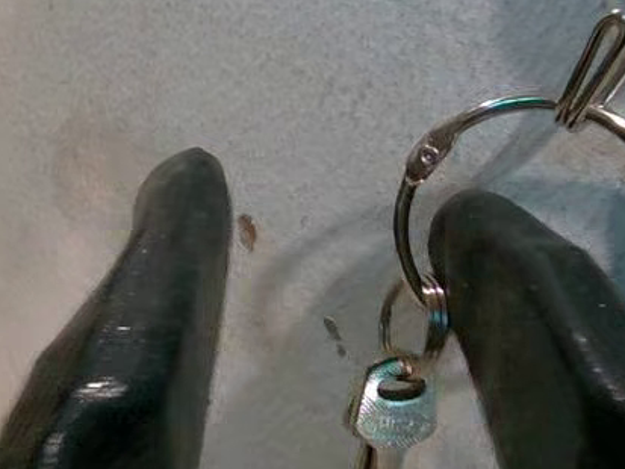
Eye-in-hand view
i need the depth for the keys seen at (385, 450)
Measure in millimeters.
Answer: 114 millimeters
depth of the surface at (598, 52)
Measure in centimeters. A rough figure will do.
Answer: 9 centimeters
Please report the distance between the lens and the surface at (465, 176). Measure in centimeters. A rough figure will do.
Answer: 11 centimeters
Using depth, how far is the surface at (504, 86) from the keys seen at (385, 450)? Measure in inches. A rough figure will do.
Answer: 3 inches
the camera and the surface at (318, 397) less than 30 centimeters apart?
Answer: Yes
